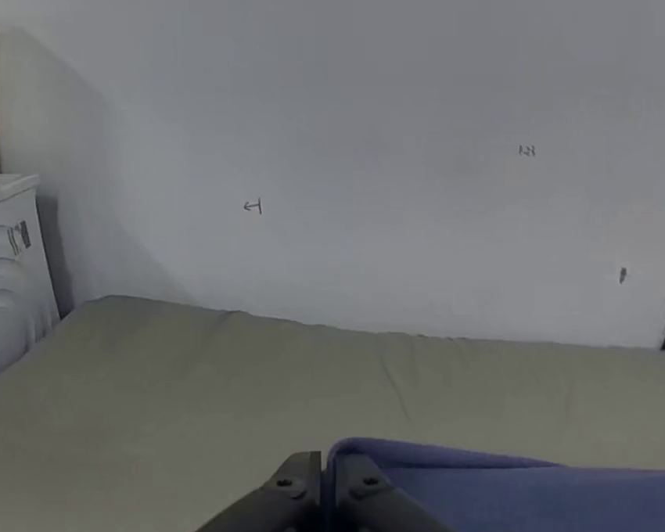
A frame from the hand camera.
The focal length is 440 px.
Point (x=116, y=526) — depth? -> 20.6 inches
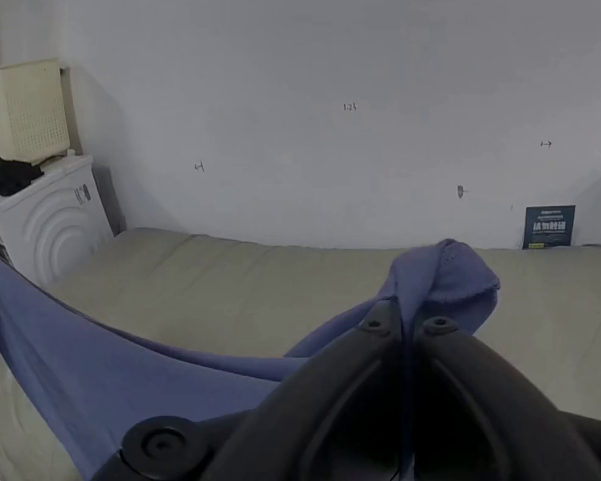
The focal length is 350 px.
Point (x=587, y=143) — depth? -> 29.9 inches
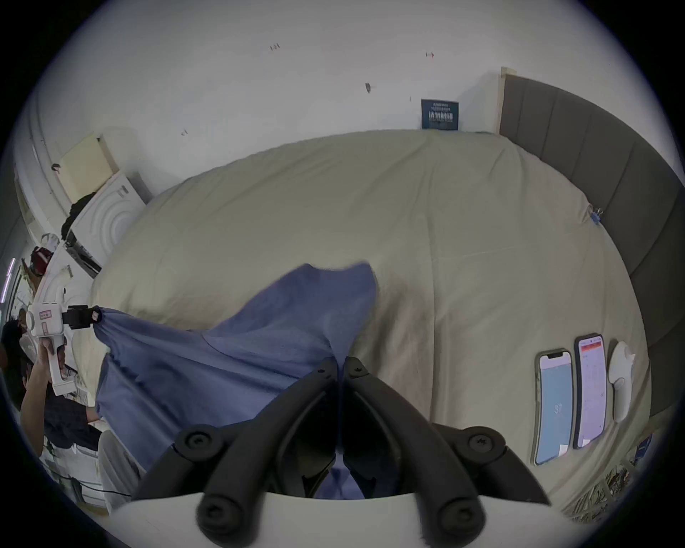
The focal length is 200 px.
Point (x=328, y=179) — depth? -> 17.3 inches
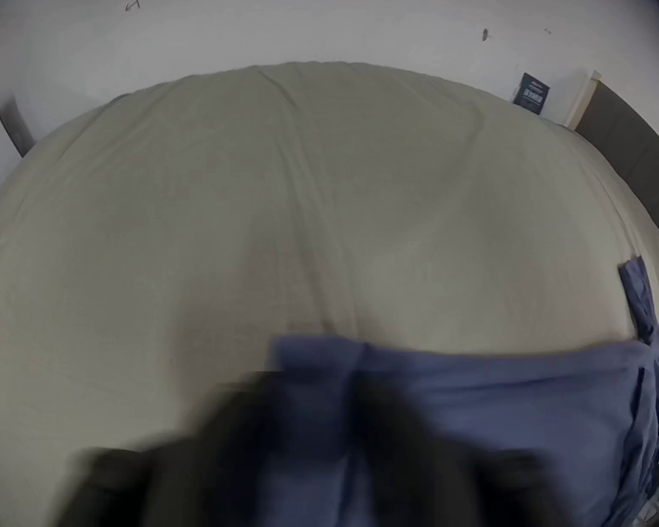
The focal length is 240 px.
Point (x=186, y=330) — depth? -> 4.7 inches
